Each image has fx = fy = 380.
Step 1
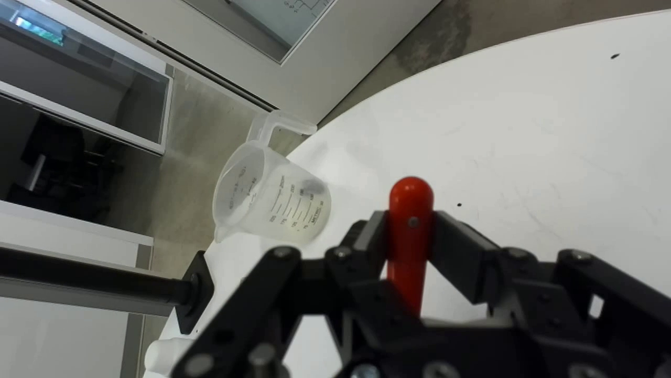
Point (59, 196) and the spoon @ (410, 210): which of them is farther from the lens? It's point (59, 196).
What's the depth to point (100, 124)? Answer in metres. The depth is 3.30 metres.
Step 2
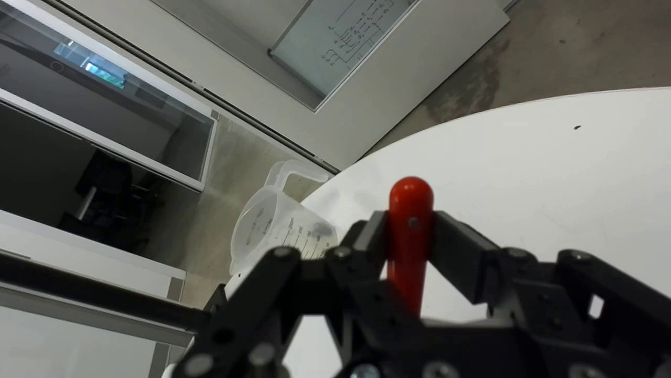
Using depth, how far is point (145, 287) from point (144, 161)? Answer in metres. Around 1.27 metres, point to point.
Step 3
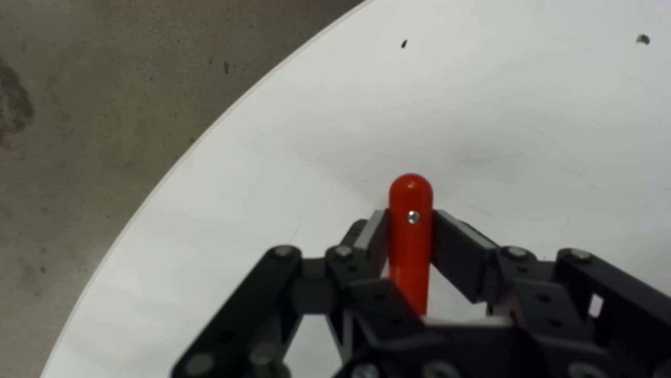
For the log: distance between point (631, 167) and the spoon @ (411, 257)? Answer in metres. 0.11 metres or so.
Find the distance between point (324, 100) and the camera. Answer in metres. Its depth is about 0.19 metres.
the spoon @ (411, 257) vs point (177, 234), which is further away Point (177, 234) is farther.
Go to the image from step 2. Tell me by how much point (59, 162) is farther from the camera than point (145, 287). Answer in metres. Just about 0.48 metres.
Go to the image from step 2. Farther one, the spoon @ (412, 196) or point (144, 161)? Point (144, 161) sits farther back.
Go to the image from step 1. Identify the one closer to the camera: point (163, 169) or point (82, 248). Point (82, 248) is nearer.
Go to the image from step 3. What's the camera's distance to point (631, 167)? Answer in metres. Approximately 0.17 metres.
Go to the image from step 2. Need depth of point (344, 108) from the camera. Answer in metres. Roughly 1.60 metres.
